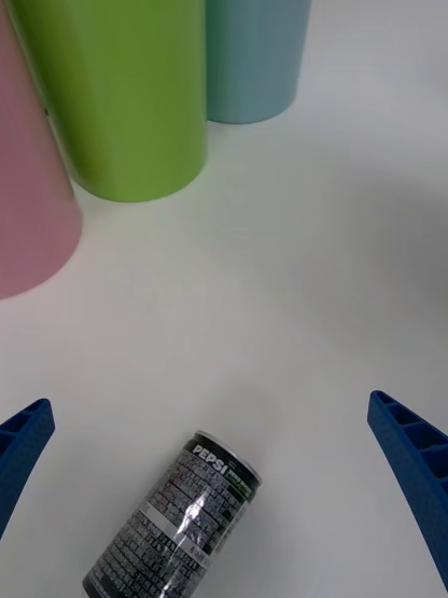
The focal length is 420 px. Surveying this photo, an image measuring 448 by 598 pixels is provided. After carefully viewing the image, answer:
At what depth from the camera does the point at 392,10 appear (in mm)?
633

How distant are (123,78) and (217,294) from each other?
18.5cm

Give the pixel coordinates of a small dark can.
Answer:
(171, 532)

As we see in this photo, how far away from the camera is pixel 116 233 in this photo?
1.323 ft

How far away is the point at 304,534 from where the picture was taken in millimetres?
268

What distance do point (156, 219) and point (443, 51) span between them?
0.477 m

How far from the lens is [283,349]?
0.335 m

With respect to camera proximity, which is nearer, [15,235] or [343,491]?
[343,491]

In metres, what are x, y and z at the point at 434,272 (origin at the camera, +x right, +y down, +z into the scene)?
(0.184, -0.024, 0.372)

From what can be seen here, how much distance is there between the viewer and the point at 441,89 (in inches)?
20.55

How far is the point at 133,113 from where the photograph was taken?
1.117ft

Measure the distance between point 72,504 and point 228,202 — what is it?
294 millimetres

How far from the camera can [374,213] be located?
411mm

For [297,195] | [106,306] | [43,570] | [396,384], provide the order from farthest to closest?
[297,195] > [106,306] > [396,384] > [43,570]

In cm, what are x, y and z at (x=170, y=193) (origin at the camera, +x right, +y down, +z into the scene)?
(-5.5, -10.8, 42.8)

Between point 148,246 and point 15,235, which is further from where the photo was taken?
point 148,246

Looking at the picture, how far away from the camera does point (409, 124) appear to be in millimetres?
486

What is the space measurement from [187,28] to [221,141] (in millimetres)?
165
